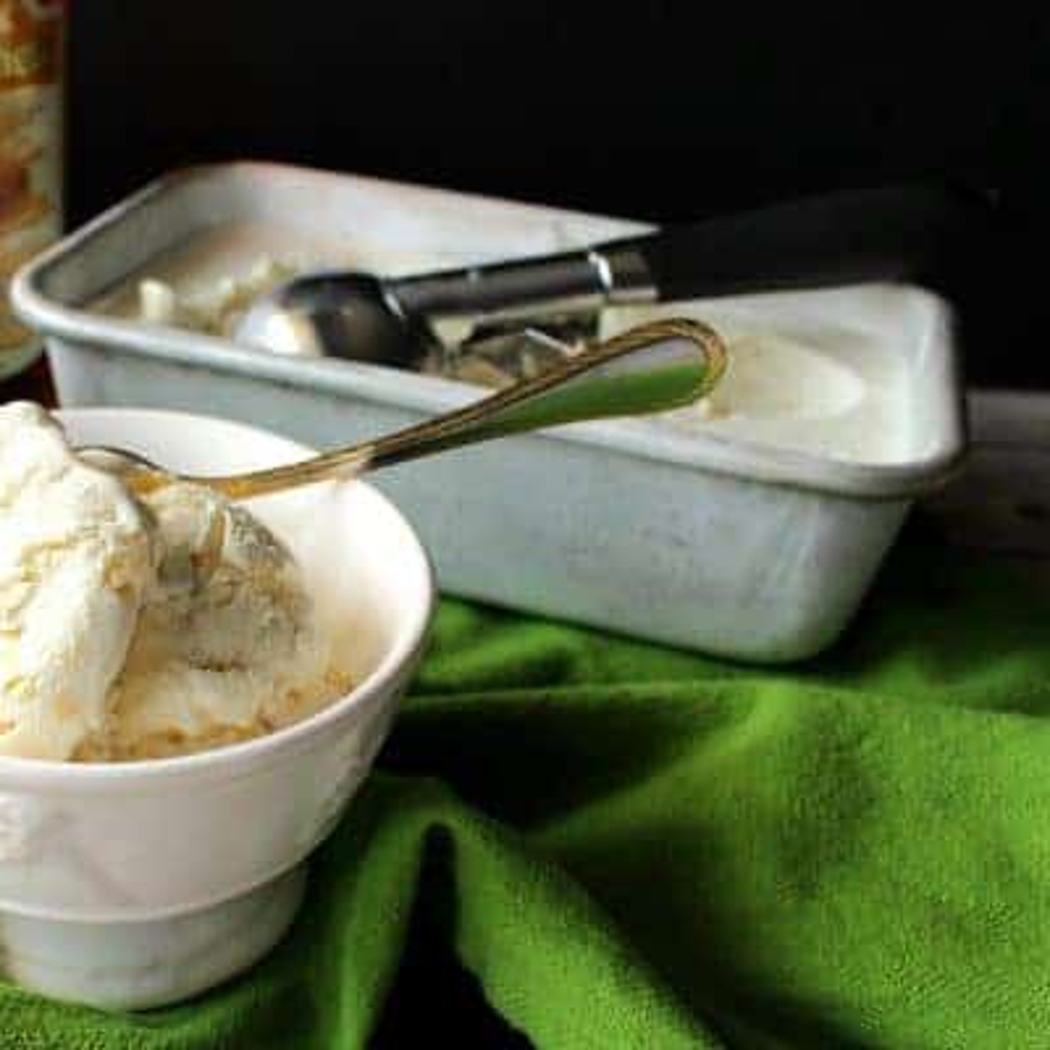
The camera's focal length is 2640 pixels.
camera to the swirl of ice cream at pixel column 69, row 605 distance pls
Report lengths in inches.
approximately 17.4 inches
What distance is the spot at column 471, row 880 from the camera at? Report lengths in inches.
approximately 19.3 inches
How far away from the viewer does the white ceramic bowl at pixel column 132, row 825 sit? Report lengths in inches.
approximately 17.4 inches
What's the distance from my viewpoint to the spot at column 893, row 350? Report lengths in inches.
approximately 25.2 inches
Compared with the spot at column 570, row 17, is the metal loaf pan at pixel column 526, row 494 closer to the camera? Return a boolean.
true
What's the length of the vector from the white ceramic bowl at pixel column 132, row 825 to the metal loaf pan at pixel column 526, row 494? Report lengths in inches.
approximately 6.6 inches
